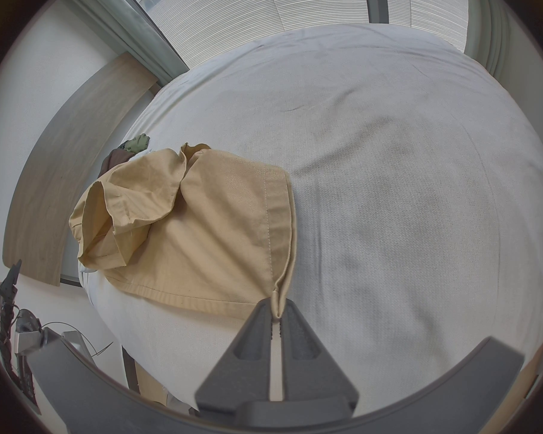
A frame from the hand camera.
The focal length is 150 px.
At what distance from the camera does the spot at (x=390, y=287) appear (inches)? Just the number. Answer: 3.9
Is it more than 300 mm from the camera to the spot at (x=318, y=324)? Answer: no
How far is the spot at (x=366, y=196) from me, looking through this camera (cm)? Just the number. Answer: 13.1
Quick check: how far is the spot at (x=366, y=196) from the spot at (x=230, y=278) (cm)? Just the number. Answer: 14.4
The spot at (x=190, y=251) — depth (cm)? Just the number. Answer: 15.2
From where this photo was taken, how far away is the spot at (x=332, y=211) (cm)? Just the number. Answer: 14.1
